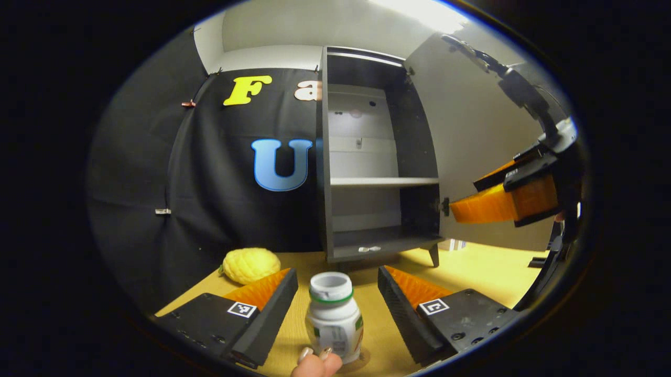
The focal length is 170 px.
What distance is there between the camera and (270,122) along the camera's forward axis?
0.806 meters

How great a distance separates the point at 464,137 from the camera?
12.87 inches

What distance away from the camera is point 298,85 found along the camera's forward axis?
0.886 metres

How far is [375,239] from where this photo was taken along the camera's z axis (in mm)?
542

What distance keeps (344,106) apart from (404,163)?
0.424m

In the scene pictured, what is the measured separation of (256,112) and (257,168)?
38.6 cm

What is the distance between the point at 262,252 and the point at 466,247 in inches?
33.94

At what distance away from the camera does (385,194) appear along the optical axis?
71.7cm

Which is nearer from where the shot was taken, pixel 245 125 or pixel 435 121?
pixel 435 121

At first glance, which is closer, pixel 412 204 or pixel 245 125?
pixel 412 204

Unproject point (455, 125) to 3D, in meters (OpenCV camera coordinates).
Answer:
(0.340, -0.208, 0.346)

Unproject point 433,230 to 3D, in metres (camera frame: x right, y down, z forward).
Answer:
(0.344, 0.157, 0.493)

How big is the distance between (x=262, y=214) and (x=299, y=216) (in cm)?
18.4

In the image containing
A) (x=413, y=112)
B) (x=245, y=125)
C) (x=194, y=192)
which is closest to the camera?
(x=413, y=112)

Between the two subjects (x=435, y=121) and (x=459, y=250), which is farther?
(x=459, y=250)

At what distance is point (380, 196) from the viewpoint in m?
0.715

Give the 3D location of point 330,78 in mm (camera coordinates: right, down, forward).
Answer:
(-20, -635, 658)

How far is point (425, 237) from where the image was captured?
0.474 meters

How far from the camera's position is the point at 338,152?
693mm

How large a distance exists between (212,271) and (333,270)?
0.709m

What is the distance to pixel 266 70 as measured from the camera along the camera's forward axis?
0.826m

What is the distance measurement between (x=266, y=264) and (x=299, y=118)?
83.4 centimetres

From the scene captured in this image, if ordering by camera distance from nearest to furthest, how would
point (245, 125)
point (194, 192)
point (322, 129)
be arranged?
point (322, 129) < point (194, 192) < point (245, 125)
